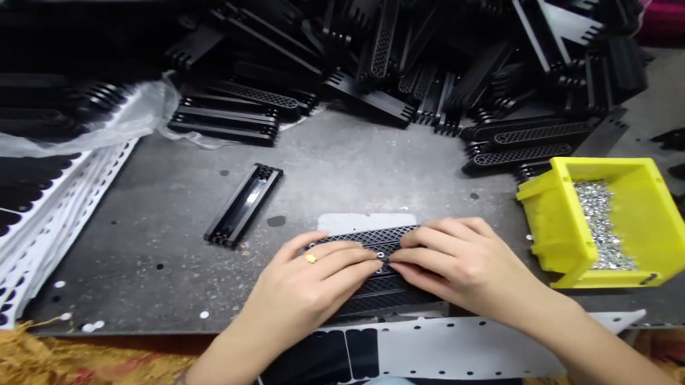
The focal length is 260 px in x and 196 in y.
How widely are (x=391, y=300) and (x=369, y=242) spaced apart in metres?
0.078

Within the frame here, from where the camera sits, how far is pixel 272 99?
0.357 metres

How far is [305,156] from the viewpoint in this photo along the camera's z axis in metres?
0.359

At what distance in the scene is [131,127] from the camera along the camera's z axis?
0.284 meters

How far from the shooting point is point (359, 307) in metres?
0.242

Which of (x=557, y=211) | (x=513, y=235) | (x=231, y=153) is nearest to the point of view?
(x=557, y=211)

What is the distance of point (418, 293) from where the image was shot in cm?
24.8

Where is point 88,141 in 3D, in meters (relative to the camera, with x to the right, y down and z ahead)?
(-0.250, -0.065, 0.274)

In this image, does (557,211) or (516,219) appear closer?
(557,211)

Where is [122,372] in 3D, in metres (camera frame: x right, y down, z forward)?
(-0.269, 0.290, 0.301)

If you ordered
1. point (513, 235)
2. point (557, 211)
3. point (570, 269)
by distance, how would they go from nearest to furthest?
point (570, 269)
point (557, 211)
point (513, 235)

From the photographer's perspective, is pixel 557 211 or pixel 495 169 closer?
pixel 557 211

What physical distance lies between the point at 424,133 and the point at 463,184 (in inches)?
4.44

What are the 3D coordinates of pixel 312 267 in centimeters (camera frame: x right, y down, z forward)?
(-2.4, 8.0, 20.7)

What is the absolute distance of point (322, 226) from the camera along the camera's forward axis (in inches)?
12.33

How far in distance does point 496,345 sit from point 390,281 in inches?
6.63

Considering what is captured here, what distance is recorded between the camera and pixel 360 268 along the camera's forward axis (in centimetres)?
22.0

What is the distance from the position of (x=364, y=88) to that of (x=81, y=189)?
0.374 metres

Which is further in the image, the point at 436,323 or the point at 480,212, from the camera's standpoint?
the point at 480,212

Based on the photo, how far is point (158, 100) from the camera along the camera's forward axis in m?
0.325

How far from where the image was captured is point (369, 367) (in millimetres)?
297

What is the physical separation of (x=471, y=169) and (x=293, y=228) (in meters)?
0.259

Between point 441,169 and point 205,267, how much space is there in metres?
0.332
